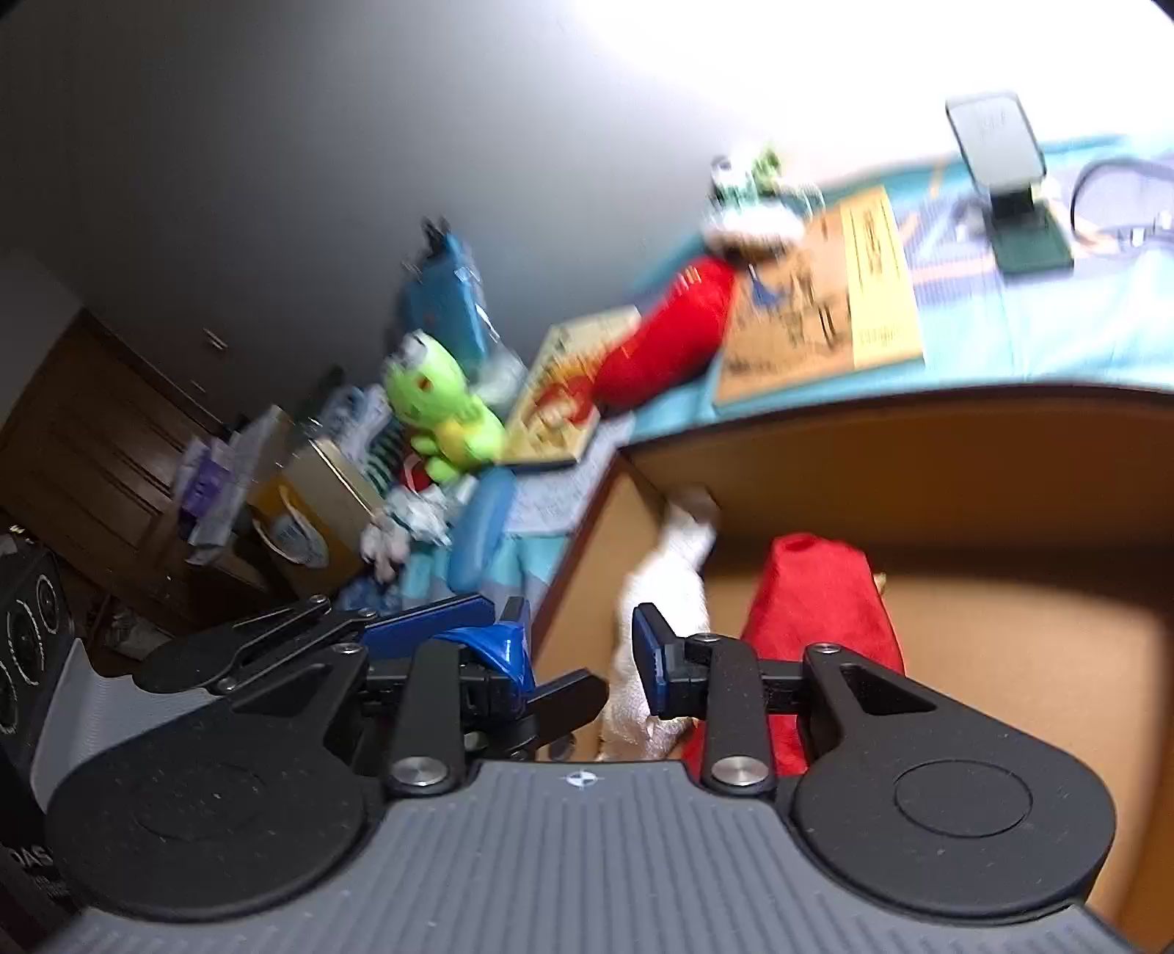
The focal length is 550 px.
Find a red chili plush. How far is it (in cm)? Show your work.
Pixel: (679, 339)
Edge pixels: (646, 319), (702, 368)
Apparent span = √((702 - 646)² + (368 - 319)²) = 74 px
Real span ≈ 7.0 cm
Distance from the camera = focal length · real span / apparent span = 550 · 7.0 / 74 = 52.0 cm
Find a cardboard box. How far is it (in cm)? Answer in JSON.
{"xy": [1017, 514], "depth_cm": 20.5}
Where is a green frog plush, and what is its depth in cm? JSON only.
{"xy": [458, 439], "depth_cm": 65.0}
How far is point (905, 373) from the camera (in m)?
0.329
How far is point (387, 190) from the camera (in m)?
0.666
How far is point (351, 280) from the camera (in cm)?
86.5
